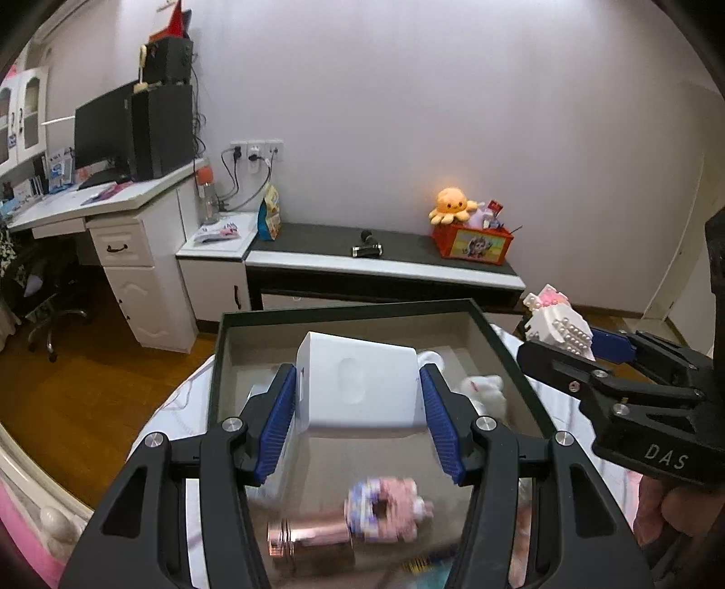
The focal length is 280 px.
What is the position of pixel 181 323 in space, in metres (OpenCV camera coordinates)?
(-0.742, 0.108, 1.023)

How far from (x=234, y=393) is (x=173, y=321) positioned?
946 millimetres

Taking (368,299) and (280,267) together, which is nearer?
(280,267)

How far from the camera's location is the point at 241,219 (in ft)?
3.738

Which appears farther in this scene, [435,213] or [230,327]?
[435,213]

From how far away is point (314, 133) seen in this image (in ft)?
3.338

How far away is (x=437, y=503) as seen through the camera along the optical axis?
0.178 meters

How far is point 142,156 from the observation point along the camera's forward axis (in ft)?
2.304

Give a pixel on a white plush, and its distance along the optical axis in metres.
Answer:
(485, 392), 0.219 metres

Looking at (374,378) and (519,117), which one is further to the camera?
(519,117)

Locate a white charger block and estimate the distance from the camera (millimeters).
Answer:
[363, 381], 106 millimeters

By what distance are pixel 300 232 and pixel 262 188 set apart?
277mm

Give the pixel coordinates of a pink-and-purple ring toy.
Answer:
(385, 508)

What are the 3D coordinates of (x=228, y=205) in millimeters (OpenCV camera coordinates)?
(-607, -441, 1178)

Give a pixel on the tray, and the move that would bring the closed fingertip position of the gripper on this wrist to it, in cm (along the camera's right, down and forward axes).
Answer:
(345,309), offset (-1.1, -2.3, 15.1)

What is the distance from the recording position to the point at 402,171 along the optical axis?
1.132m

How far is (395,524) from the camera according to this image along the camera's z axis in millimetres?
146

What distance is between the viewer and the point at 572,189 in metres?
1.125

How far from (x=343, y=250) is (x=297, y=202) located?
1.147 ft

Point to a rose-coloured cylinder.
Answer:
(308, 537)

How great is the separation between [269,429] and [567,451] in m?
0.092

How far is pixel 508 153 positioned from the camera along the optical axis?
105.0 centimetres
